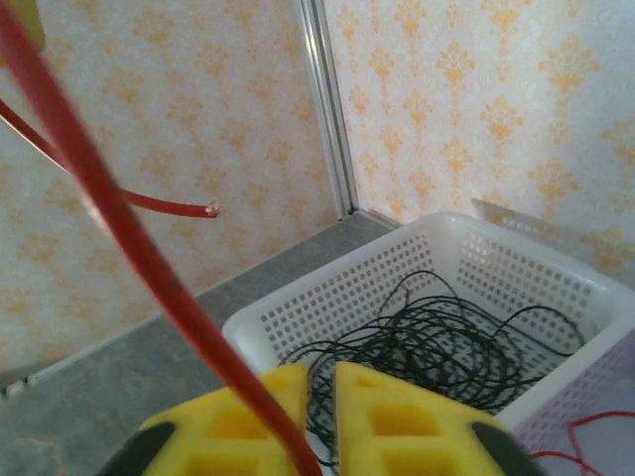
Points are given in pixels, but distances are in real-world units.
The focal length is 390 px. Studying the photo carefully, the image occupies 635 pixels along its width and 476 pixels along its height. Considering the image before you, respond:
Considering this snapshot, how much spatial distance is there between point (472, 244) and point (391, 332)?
156mm

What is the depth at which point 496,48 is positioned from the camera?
430 mm

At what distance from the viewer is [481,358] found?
436mm

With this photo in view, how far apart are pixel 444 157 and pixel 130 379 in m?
0.549

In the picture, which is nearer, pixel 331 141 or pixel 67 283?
pixel 67 283

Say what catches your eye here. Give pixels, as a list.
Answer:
- black cables (437, 343)
- red cable (129, 227)

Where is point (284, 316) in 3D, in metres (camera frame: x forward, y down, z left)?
(0.460, 0.097, 0.044)

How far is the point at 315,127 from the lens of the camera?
0.763 meters

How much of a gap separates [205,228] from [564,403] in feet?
1.969

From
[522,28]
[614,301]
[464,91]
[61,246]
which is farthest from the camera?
[61,246]

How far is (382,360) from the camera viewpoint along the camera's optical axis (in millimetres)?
453

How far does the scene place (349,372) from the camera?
83 mm

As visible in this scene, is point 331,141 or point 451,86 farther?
point 331,141

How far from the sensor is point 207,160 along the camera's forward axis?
67.7 cm

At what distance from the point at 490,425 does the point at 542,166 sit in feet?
1.504

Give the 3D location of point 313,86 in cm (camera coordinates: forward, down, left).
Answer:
(72.6, -27.8, 1.6)

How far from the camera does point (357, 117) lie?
2.340 feet

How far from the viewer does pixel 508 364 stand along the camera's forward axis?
16.63 inches
